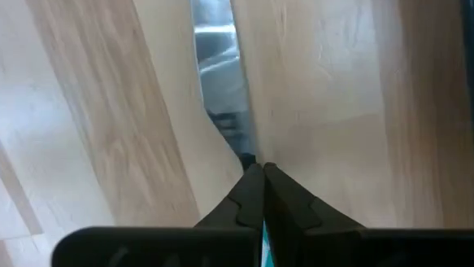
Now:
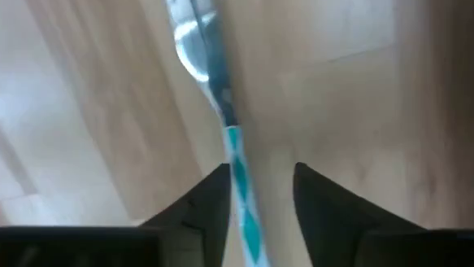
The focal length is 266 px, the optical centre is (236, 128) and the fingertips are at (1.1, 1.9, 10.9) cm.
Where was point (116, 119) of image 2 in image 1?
[123, 167]
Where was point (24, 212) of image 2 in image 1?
[27, 252]
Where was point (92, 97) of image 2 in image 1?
[101, 146]
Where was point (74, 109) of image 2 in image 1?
[81, 148]
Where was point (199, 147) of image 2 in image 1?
[199, 194]
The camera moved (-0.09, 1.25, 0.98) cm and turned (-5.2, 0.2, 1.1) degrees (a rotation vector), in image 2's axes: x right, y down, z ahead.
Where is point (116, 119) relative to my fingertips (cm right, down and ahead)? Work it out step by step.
In image 1: (123, 167)
Lens distortion: small
Corrected for the turn = (123, 167) rotated by (5.2, -0.2, -1.1) degrees = (124, 145)
Parallax in y = 145 - 119 = 26 px
Pixels from centre = 145 - 128 = 17 px
Depth = (focal length · move down - pixels from centre · move ahead) / parallax = (266 · 1.25 - 17 · 0.98) / 26 = (332.5 - 16.66) / 26 = 315.84 / 26 = 12.1 cm
Right of the camera = (x - centre x) · depth / focal length = (116 - 236) · 12.1 / 266 = -5.5 cm
Down from the camera = (y - centre y) · depth / focal length = (119 - 128) · 12.1 / 266 = -0.4 cm
From the fingertips = (right, down, depth) - fingertips = (-5.5, -0.4, 12.1) - (1.1, 1.9, 10.9) = (-6.6, -2.3, 1.2) cm
Between the fingers? no
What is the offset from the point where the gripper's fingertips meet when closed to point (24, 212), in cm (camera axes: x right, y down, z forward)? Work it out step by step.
In image 1: (27, 252)
Lens distortion: small
Corrected for the turn = (27, 252) rotated by (5.2, -0.2, -1.1) degrees = (35, 228)
Parallax in y = 228 - 212 = 16 px
Pixels from centre = 228 - 128 = 100 px
Depth = (focal length · move down - pixels from centre · move ahead) / parallax = (266 · 1.25 - 100 · 0.98) / 16 = (332.5 - 98) / 16 = 234.5 / 16 = 14.7 cm
Right of the camera ≈ -11.9 cm
Down from the camera ≈ 4.7 cm
From the fingertips = (right, down, depth) - fingertips = (-11.9, 4.7, 14.7) - (1.1, 1.9, 10.9) = (-13.0, 2.8, 3.8) cm
Between the fingers? no
